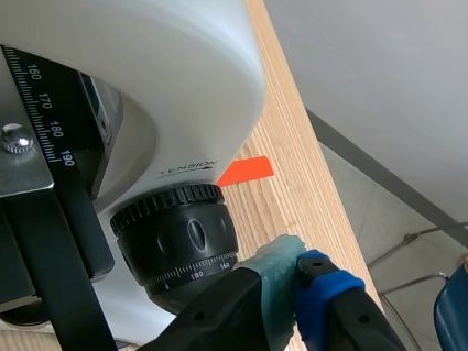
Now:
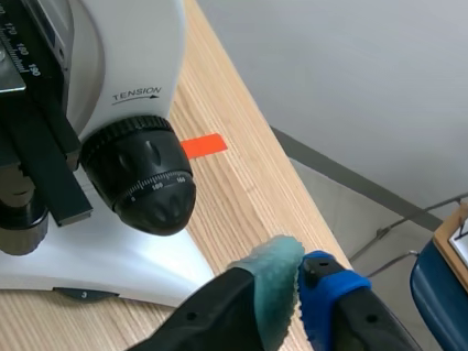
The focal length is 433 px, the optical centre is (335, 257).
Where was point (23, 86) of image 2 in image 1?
[50, 183]
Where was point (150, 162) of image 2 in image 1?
[192, 246]
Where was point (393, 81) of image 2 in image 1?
[451, 89]
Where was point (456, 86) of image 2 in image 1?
out of view
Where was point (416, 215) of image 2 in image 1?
[450, 226]
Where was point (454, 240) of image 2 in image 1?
out of view
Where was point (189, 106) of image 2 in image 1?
hidden
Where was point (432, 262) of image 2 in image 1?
[460, 288]
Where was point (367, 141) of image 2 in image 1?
[411, 144]
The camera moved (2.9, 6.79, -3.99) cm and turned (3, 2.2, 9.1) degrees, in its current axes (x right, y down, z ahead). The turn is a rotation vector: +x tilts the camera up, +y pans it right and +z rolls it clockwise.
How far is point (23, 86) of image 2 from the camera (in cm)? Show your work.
Same point in image 1: (50, 183)
Lens distortion: too large to triangulate
Depth by eye ~ 17.2 cm
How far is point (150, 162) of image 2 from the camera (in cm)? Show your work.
Same point in image 1: (192, 246)
Lens distortion: small
Corrected for the turn = (192, 246) rotated by (-3, -2.2, -9.1) degrees = (175, 293)
Disparity in y = 293 - 162 = 131 px
Pixels from centre = 293 - 257 = 36 px
Depth = (focal length * move down - pixels from centre * move ahead) / disparity = (433 * 6.79 - 36 * (-3.99)) / 131 = (2940.07 - (-143.64)) / 131 = 3083.71 / 131 = 23.5 cm
